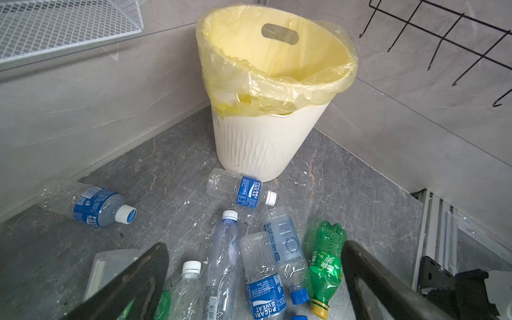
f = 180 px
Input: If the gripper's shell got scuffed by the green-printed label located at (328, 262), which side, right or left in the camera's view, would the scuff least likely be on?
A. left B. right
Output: A.
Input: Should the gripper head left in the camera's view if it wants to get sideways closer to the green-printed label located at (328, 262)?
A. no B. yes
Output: A.
